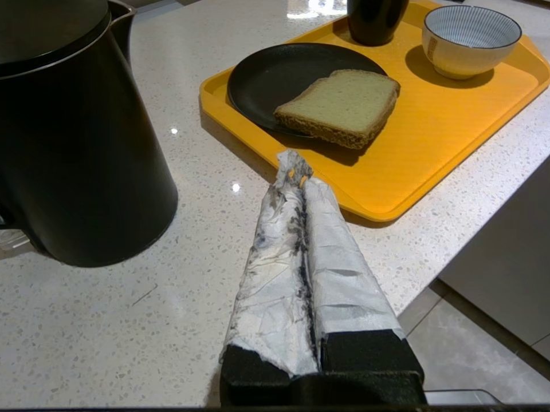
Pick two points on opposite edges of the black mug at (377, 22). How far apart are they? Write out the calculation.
Real size: about 7.0 cm
Opposite edges: (349, 22), (399, 22)
Size in the image = 399 - 349 = 50 px
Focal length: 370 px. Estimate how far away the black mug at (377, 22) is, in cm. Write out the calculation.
Distance = focal length * real size / size in the image = 370 * 7.0 / 50 = 51.8 cm
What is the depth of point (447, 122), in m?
0.437
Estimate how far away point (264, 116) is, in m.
0.432
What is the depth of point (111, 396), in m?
0.257
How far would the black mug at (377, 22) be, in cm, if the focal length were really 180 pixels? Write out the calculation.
Distance = focal length * real size / size in the image = 180 * 7.0 / 50 = 25.2 cm
